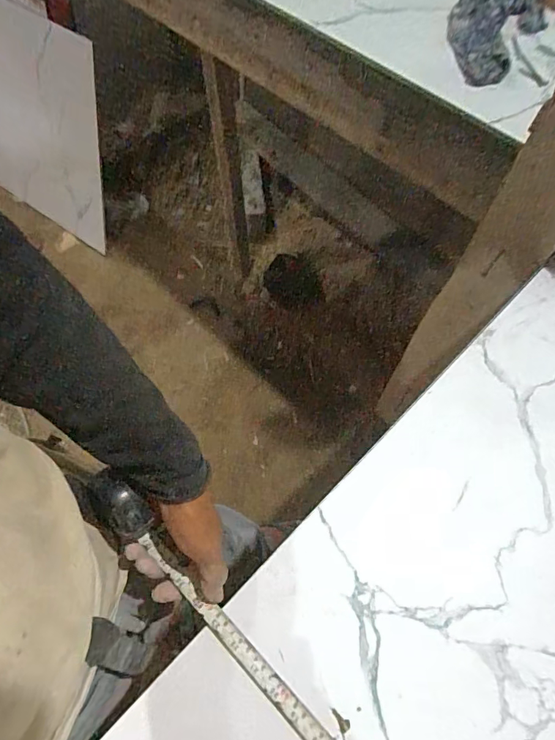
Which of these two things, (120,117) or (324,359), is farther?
(120,117)

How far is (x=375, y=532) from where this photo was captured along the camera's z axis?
444 millimetres

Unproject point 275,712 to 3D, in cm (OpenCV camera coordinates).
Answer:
(-0.2, 29.6, 36.9)

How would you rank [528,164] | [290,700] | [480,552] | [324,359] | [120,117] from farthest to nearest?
[120,117] > [324,359] > [528,164] > [480,552] > [290,700]

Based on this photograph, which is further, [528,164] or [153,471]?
[528,164]

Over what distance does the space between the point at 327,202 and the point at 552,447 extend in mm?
1208

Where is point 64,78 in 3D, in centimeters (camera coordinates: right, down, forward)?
(-64.7, -87.7, 140.4)

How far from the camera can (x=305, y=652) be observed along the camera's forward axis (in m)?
0.388

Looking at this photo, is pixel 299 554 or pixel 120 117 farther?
pixel 120 117

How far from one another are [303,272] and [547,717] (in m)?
1.251

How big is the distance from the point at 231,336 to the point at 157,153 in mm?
720

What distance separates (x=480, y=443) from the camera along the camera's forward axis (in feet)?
1.578

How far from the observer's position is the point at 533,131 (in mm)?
506

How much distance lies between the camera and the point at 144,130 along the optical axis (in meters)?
1.607

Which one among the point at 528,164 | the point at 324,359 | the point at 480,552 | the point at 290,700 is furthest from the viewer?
the point at 324,359

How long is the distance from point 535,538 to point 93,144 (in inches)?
66.33

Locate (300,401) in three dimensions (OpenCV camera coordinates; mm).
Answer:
(67, 95, 1321)

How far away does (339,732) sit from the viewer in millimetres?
365

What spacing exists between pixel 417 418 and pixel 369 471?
3.12 inches

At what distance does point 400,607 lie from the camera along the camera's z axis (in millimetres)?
411

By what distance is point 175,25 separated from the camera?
0.881 m

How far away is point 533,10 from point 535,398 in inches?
20.57

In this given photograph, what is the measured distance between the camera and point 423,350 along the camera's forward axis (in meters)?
1.095
